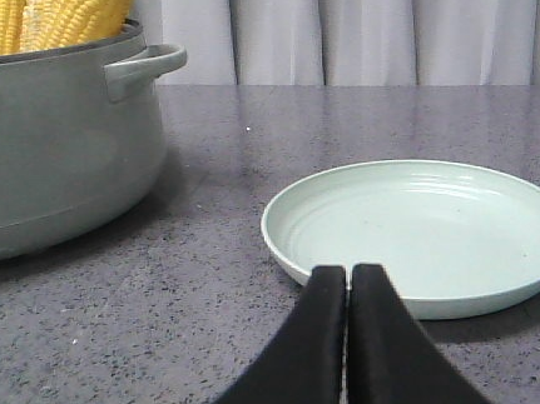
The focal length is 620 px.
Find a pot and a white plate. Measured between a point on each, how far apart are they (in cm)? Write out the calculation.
Pot: pixel (58, 143), depth ≈ 37.9 cm
White plate: pixel (467, 238), depth ≈ 41.1 cm
Difference in the image plane ≈ 26.1 cm
Depth difference = 41.1 − 37.9 = 3.2 cm
Straight-line distance = √(difference in the image plane² + depth difference²) = √(26.1² + 3.2²) = 26.3 cm
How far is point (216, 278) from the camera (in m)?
0.39
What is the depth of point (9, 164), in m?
0.36
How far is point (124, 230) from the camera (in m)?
0.45
